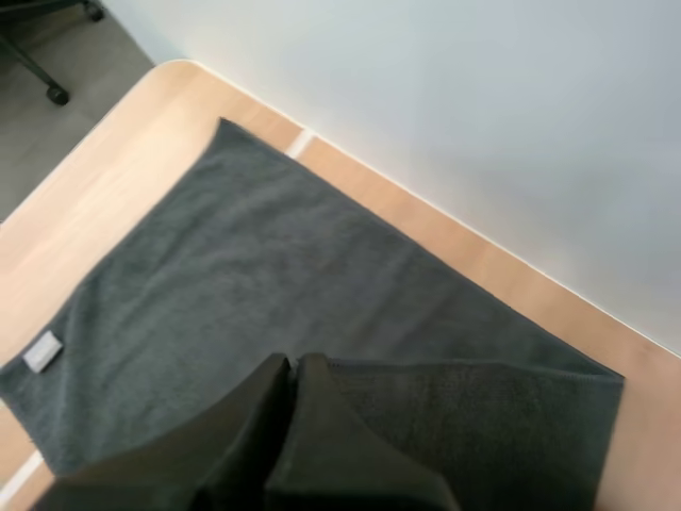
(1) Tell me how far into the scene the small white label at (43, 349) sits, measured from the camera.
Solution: Estimated at 379 mm.
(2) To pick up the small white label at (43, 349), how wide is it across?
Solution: It's about 36 mm across.
